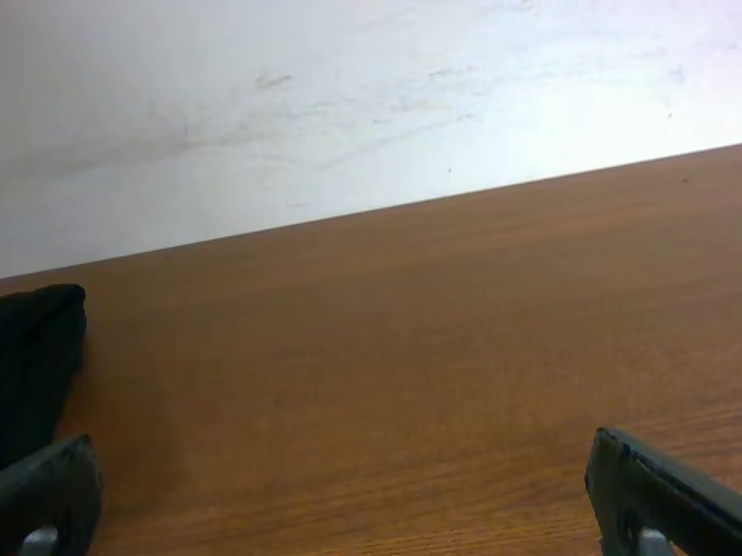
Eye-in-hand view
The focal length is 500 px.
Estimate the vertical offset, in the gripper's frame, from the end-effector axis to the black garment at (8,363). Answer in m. Go 0.141 m down.
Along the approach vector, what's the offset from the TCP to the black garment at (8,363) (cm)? The black garment at (8,363): 22.6 cm.
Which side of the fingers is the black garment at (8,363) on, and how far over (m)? 0.246 m to the left.
